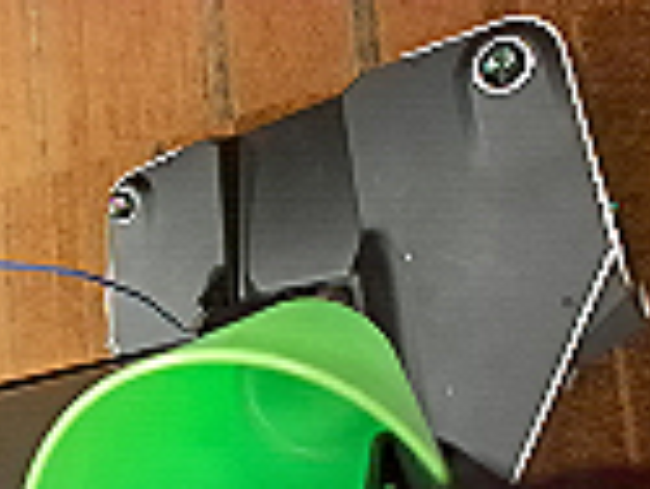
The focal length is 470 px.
Operator: What's the range from the camera to the bright green bowl at column 241, row 413 (centimeters)? No need to be exact. Digits only.
Robot: 17
Operator: So which is further, the surface at column 148, row 174 or the surface at column 361, row 148?
Robot: surface at column 148, row 174
Operator: Depth comparison between the surface at column 621, row 163 and the surface at column 413, row 361: which is farther?
Robot: surface at column 621, row 163
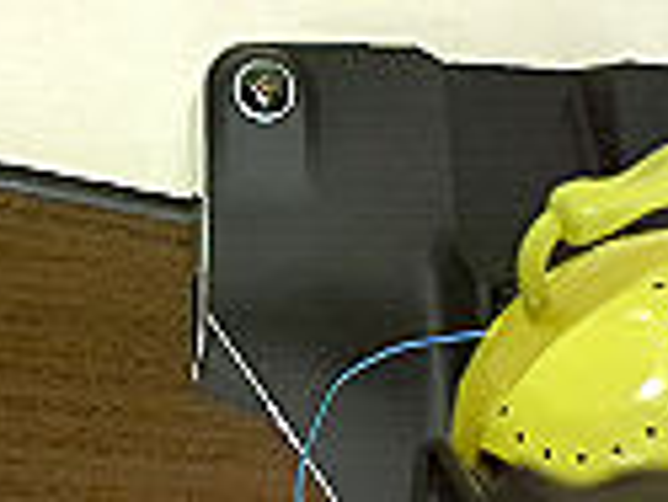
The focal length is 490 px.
Operator: What's the range from the camera to the surface at column 243, row 333 (centimeters)? No need to be exact. Digits only.
Robot: 42
Operator: So which is further, the surface at column 430, row 141 or the surface at column 595, row 472?
Robot: surface at column 430, row 141
Operator: Depth comparison between the surface at column 488, row 440 and the surface at column 601, row 152: which is farther?
Robot: surface at column 601, row 152
